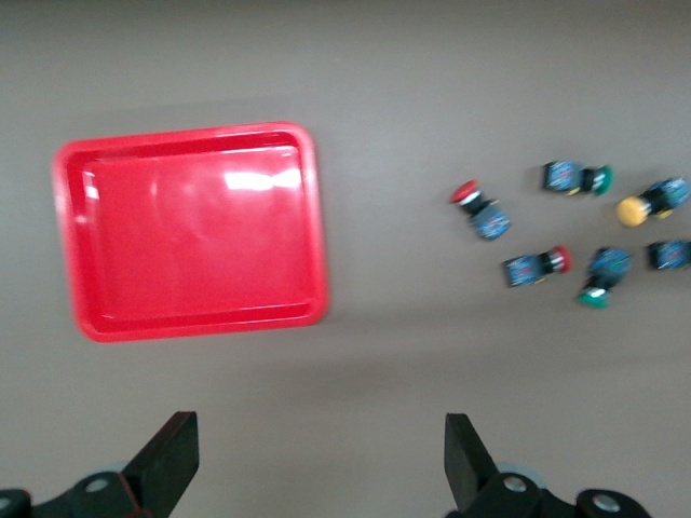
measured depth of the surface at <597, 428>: 592 mm
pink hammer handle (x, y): not in the image
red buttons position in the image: <479, 210>
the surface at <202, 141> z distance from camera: 534 mm
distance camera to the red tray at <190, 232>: 564 mm
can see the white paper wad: NO
